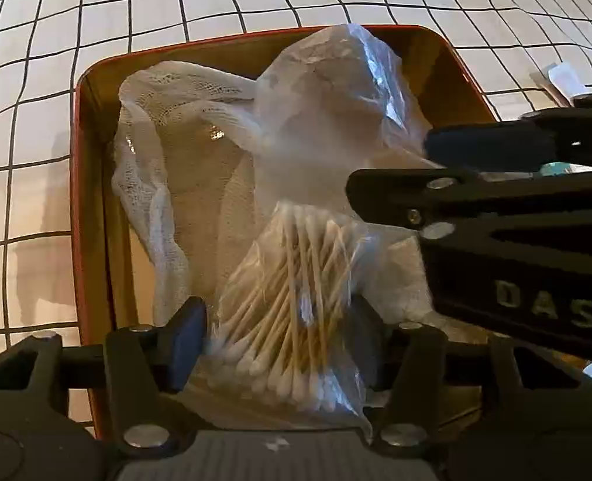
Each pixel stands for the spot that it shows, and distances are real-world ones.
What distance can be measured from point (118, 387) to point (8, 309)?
146 millimetres

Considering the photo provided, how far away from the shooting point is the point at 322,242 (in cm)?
14.4

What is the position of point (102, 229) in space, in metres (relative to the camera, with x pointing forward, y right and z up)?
(0.176, -0.083, 0.004)

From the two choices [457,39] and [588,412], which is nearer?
[588,412]

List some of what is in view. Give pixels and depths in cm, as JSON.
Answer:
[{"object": "red-rimmed tin", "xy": [86, 186], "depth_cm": 15.9}]

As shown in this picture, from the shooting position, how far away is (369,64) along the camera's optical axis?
154mm

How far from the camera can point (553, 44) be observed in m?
0.318

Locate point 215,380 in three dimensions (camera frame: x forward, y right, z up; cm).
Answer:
(13.5, -2.5, -4.5)

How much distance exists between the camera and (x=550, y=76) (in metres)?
0.290

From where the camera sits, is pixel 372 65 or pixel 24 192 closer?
pixel 372 65

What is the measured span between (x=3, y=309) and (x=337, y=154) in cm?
17.0

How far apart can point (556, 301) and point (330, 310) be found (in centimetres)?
7.9

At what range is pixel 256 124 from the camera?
16.9cm

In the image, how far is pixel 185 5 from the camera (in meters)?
0.276

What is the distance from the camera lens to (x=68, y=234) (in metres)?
0.198

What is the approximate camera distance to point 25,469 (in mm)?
47

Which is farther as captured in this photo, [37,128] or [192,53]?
[37,128]

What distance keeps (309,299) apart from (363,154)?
5.8cm
